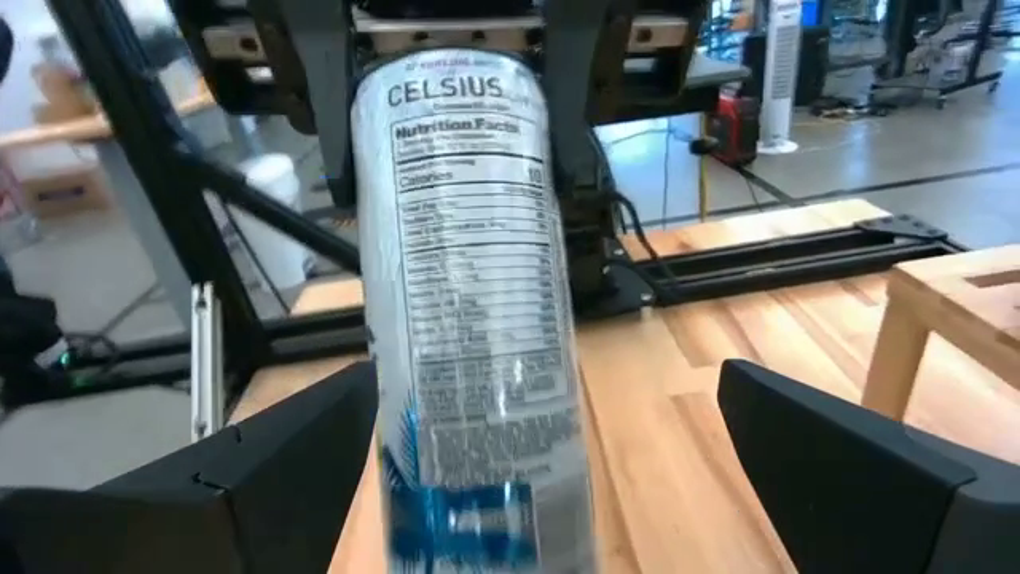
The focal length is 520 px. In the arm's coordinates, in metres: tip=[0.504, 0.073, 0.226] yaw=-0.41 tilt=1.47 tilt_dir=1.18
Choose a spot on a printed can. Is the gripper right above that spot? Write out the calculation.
Printed can: pixel (462, 303)
Spot straight below the gripper: (573, 497)
Gap right in the image ~ -0.020 m
Gap up in the image ~ 0.021 m
Image right, in the arm's axes = (cos(yaw), sin(yaw)) = (cos(-0.41), sin(-0.41)) = (0.917, -0.399)
Image up, in the arm's axes = (-sin(yaw), cos(yaw)) = (0.399, 0.917)
Move = gap right * image right + gap up * image up = -0.020 * (0.917, -0.399) + 0.021 * (0.399, 0.917) = (-0.010, 0.027) m
Goal = tip + move = (0.504, 0.073) + (-0.010, 0.027) = (0.494, 0.100) m
Distance to move = sqrt((-0.010)**2 + 0.027**2) = 0.029 m
Lined up (within 0.02 m)? 0.029 >= 0.02, so no
